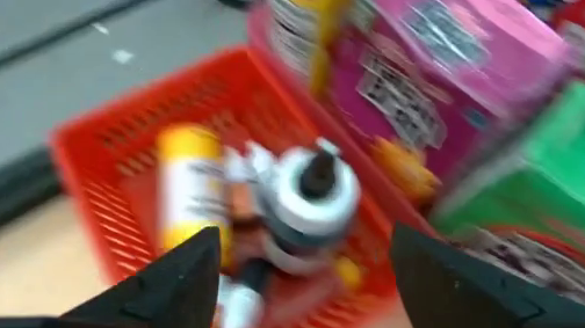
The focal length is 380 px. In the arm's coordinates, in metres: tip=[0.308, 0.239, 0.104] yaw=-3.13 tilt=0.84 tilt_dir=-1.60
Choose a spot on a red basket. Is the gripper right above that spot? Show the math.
Red basket: at (225, 94)
Where the gripper would land: (281, 298)
Offset right in the picture ≈ -0.033 m
Offset up in the picture ≈ 0.108 m
Picture right, in the arm's axes = (cos(yaw), sin(yaw)) = (cos(-3.13), sin(-3.13)) = (-1.000, -0.012)
Picture up, in the arm's axes = (-sin(yaw), cos(yaw)) = (0.012, -1.000)
Move = offset right × picture right + offset up × picture up = -0.033 × (-1.000, -0.012) + 0.108 × (0.012, -1.000) = (0.034, -0.108) m
Target = tip + move = (0.308, 0.239) + (0.034, -0.108) = (0.342, 0.131) m
Distance to move = √(0.034² + (-0.108)²) = 0.113 m
Lined up (within 0.02 m)? 0.113 ≥ 0.02, so no
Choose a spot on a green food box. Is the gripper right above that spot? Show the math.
Green food box: at (537, 213)
Where the gripper would land: (281, 298)
Offset right in the picture ≈ 0.073 m
Offset up in the picture ≈ 0.008 m
Picture right, in the arm's axes = (cos(yaw), sin(yaw)) = (cos(-3.13), sin(-3.13)) = (-1.000, -0.012)
Picture up, in the arm's axes = (-sin(yaw), cos(yaw)) = (0.012, -1.000)
Move = offset right × picture right + offset up × picture up = 0.073 × (-1.000, -0.012) + 0.008 × (0.012, -1.000) = (-0.073, -0.009) m
Target = tip + move = (0.308, 0.239) + (-0.073, -0.009) = (0.235, 0.230) m
Distance to move = √((-0.073)² + (-0.009)²) = 0.074 m
Lined up (within 0.02 m)? 0.074 ≥ 0.02, so no
